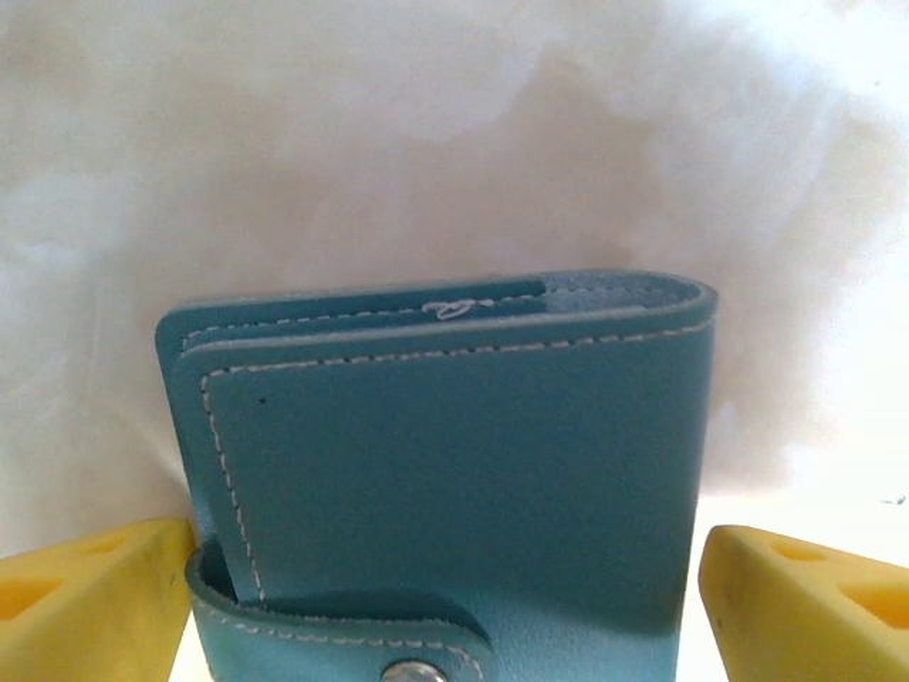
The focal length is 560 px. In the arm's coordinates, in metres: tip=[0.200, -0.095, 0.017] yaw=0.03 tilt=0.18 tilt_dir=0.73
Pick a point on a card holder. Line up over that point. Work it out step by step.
Card holder: at (455, 485)
Where the gripper would land: (450, 549)
Offset right in the picture ≈ -0.001 m
Offset up in the picture ≈ 0.021 m
Picture right, in the arm's axes = (cos(yaw), sin(yaw)) = (cos(0.03), sin(0.03)) = (1.000, 0.030)
Picture up, in the arm's axes = (-sin(yaw), cos(yaw)) = (-0.030, 1.000)
Move = offset right × picture right + offset up × picture up = -0.001 × (1.000, 0.030) + 0.021 × (-0.030, 1.000) = (-0.002, 0.021) m
New position = tip + move = (0.200, -0.095) + (-0.002, 0.021) = (0.198, -0.074) m
Length of the move = √((-0.002)² + 0.021²) = 0.021 m
Lined up to begin with (within 0.02 m)? 0.021 ≥ 0.02, so no
